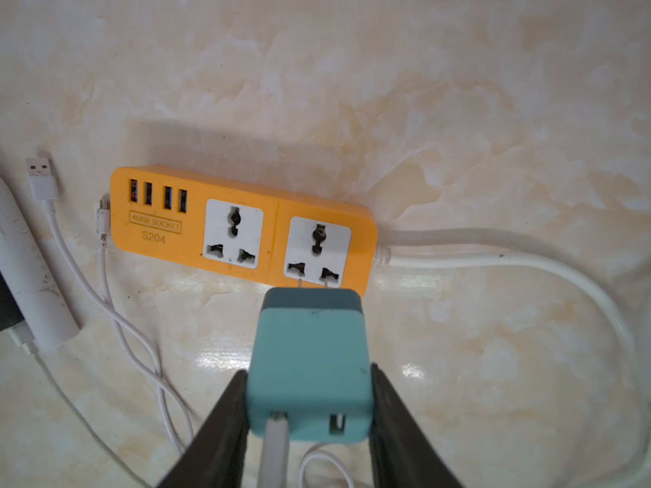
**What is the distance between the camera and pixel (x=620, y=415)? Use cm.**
19.5 cm

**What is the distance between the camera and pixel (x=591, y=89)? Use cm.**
15.4 cm

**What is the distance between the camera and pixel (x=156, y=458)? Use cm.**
23.7 cm

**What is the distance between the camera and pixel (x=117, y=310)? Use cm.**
20.6 cm

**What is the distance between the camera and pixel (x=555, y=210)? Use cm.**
16.8 cm

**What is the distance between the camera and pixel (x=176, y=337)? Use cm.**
20.7 cm

